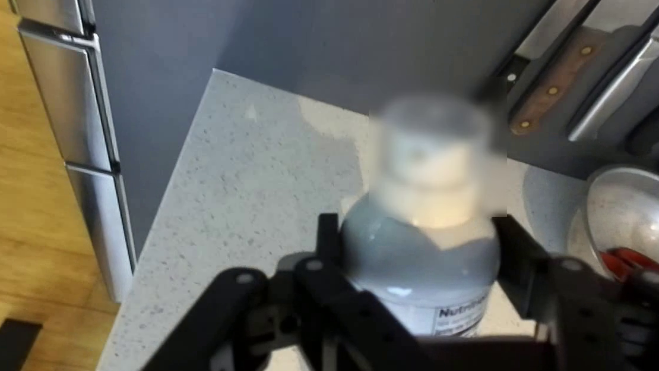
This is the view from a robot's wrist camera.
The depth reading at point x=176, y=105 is 491 mm.
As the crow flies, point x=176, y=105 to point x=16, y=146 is 1109 mm.
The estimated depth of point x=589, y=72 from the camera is 382 mm.
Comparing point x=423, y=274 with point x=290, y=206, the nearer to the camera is point x=423, y=274.
